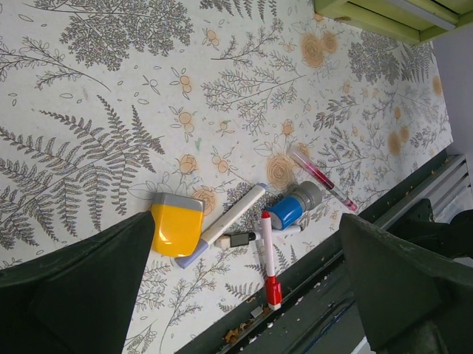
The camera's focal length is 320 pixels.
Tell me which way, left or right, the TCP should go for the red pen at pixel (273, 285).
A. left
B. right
B. right

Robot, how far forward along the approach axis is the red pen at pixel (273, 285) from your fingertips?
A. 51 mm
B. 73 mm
A. 51 mm

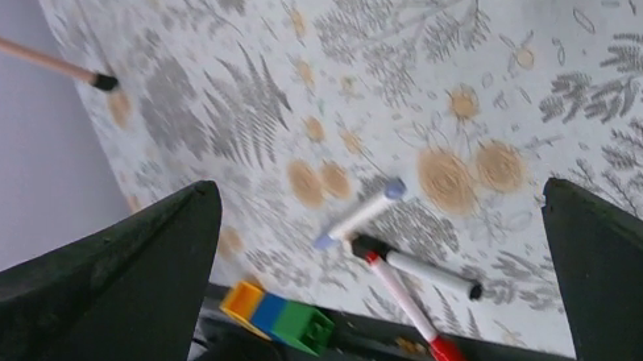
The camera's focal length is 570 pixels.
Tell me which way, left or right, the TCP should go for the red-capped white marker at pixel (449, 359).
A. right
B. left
A. right

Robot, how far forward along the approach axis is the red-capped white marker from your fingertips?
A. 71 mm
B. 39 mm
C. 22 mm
B. 39 mm

